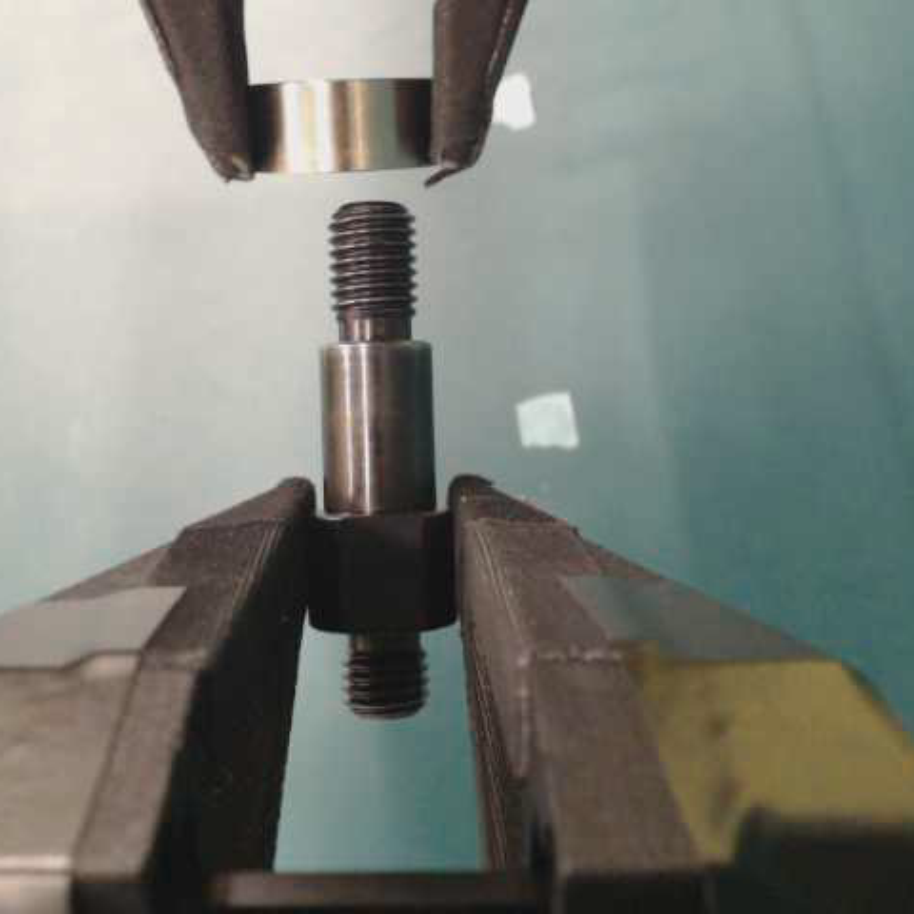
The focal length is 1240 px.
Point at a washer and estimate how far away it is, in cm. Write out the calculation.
Position in the image: (349, 128)
Edge pixels: (254, 126), (431, 126)
Apparent span = 431 - 254 = 177 px
Actual span ≈ 1.9 cm
Depth = focal length × actual span / apparent span = 1240 × 1.9 / 177 = 13.3 cm
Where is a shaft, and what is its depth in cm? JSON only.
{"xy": [374, 429], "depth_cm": 15.8}
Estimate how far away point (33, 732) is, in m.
0.072
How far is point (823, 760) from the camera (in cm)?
7.0
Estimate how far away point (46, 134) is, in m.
0.321
